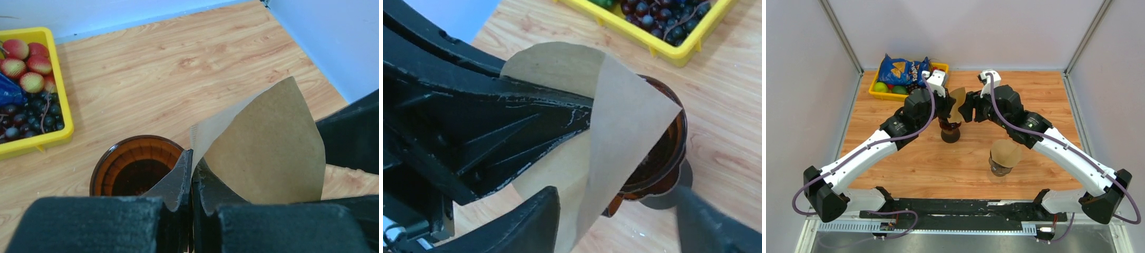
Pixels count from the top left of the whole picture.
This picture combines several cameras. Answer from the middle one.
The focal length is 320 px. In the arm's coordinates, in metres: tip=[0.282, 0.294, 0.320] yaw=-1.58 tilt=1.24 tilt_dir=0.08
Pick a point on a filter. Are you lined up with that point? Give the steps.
Filter: pixel (617, 128)
Spot straight below the gripper: (604, 193)
Offset right in the image: about 0.012 m
Offset up in the image: about 0.025 m
Image right, in the arm's axes = (cos(yaw), sin(yaw)) = (cos(-1.58), sin(-1.58)) = (-0.009, -1.000)
Image up, in the arm's axes = (-sin(yaw), cos(yaw)) = (1.000, -0.009)
Move = offset right * image right + offset up * image up = 0.012 * (-0.009, -1.000) + 0.025 * (1.000, -0.009) = (0.025, -0.012) m
Goal = tip + move = (0.282, 0.294) + (0.025, -0.012) = (0.307, 0.282) m
Distance to move = sqrt(0.025^2 + (-0.012)^2) = 0.028 m
Lined up (within 0.02 m)? 0.028 >= 0.02, so no
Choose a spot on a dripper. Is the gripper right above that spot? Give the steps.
Dripper: pixel (667, 153)
Spot straight below the gripper: (604, 193)
Offset right in the image: about 0.020 m
Offset up in the image: about 0.053 m
Image right, in the arm's axes = (cos(yaw), sin(yaw)) = (cos(-1.58), sin(-1.58)) = (-0.009, -1.000)
Image up, in the arm's axes = (-sin(yaw), cos(yaw)) = (1.000, -0.009)
Move = offset right * image right + offset up * image up = 0.020 * (-0.009, -1.000) + 0.053 * (1.000, -0.009) = (0.053, -0.020) m
Goal = tip + move = (0.282, 0.294) + (0.053, -0.020) = (0.335, 0.274) m
Distance to move = sqrt(0.053^2 + (-0.020)^2) = 0.057 m
Lined up (within 0.02 m)? 0.057 >= 0.02, so no
